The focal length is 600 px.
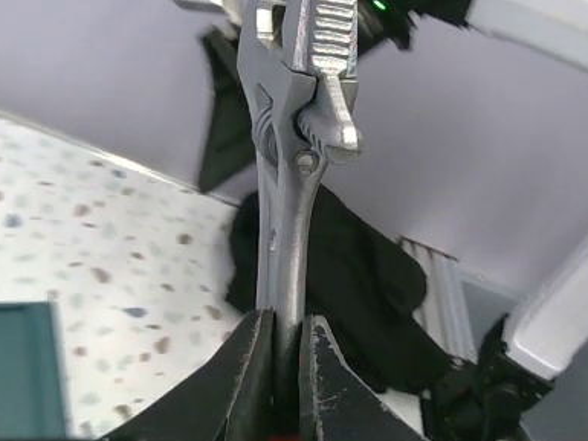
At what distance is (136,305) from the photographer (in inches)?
23.65

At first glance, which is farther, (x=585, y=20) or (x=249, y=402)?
(x=585, y=20)

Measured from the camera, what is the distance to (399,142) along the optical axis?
2.504 feet

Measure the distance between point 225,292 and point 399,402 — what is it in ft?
0.75

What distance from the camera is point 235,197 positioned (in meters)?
0.78

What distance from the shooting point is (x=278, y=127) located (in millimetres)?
129

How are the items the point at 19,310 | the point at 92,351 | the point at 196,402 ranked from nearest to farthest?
the point at 196,402
the point at 19,310
the point at 92,351

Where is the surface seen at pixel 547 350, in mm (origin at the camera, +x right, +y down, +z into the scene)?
(234, 120, 538)

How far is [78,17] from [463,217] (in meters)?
0.56

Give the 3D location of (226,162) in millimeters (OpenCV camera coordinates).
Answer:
(-52, -45, 470)

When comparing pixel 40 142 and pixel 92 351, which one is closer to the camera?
pixel 92 351

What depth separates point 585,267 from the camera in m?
0.49

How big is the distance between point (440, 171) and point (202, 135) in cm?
31.7

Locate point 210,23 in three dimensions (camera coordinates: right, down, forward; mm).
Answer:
(-94, -223, 678)

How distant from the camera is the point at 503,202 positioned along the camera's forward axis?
2.676ft

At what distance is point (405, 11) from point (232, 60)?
0.13 meters

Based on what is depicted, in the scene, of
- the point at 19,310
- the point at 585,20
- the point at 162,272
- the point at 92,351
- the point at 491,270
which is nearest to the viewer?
the point at 19,310

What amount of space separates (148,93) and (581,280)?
53.0cm

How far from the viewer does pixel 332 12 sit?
0.399 ft

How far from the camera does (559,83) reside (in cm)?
69.6

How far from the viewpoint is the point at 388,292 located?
682 mm

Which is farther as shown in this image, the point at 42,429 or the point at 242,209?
the point at 242,209

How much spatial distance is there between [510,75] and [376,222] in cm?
27.1
